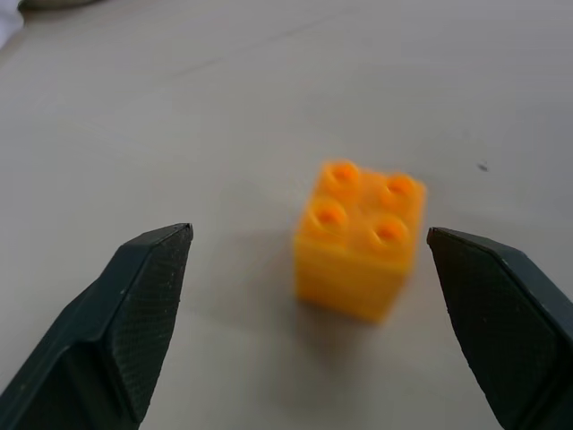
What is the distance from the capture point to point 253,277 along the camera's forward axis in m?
0.121

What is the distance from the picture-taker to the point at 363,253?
96 mm

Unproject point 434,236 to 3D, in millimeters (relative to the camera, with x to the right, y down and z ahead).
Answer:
(43, 6, 101)

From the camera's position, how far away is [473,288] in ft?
0.259

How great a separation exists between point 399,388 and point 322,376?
22 mm

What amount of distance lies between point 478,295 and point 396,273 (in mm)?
21

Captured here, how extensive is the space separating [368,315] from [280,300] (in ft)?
0.095

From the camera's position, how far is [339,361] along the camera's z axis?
10.7 centimetres

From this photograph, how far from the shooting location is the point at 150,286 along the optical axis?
71mm

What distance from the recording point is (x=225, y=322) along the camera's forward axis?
0.111m

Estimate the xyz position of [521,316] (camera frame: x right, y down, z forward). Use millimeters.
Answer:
(43, 18, 64)

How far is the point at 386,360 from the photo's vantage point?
0.103 metres

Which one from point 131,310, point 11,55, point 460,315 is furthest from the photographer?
point 11,55

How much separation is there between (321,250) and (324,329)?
1.21 inches

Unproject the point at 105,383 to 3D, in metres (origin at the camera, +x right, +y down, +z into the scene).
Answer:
(-0.031, 0.029, 0.059)

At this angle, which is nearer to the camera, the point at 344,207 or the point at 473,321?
the point at 473,321

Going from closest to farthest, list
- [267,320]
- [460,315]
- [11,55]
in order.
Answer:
[460,315], [267,320], [11,55]

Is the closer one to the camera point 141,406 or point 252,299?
point 141,406

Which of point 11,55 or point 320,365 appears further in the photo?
point 11,55

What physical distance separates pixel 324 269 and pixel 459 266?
0.037 metres

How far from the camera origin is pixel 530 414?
0.061 meters

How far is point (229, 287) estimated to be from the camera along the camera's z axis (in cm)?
11.8
